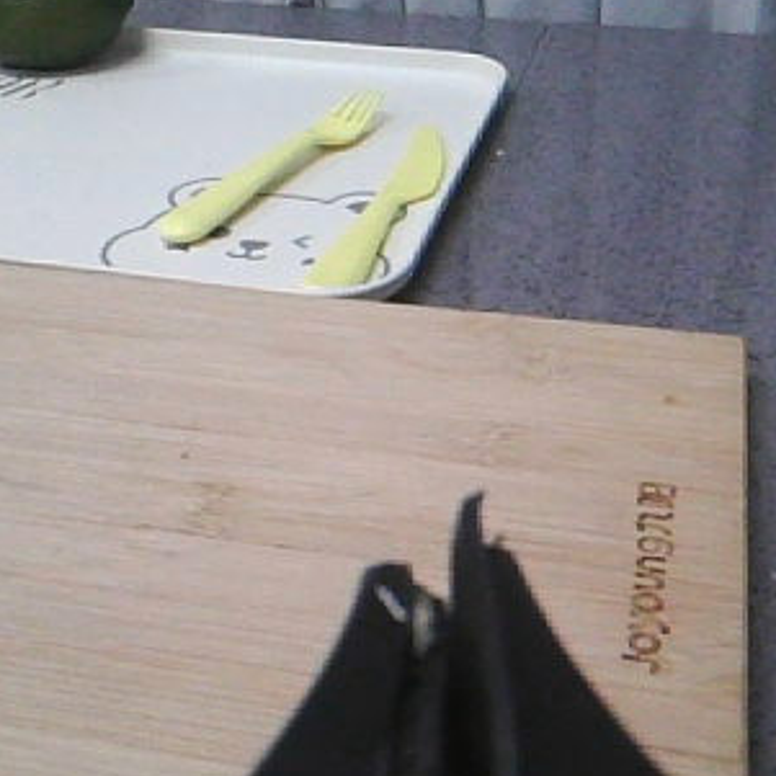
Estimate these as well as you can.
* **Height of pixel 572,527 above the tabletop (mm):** 16
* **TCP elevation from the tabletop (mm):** 151
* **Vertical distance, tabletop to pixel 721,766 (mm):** 16
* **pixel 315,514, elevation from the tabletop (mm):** 15
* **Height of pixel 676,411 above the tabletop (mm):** 17
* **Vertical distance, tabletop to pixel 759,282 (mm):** 0
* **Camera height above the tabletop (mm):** 238
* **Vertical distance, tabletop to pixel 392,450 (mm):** 15
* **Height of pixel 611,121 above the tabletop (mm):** 0
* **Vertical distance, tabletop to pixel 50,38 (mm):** 29
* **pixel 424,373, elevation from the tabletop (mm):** 16
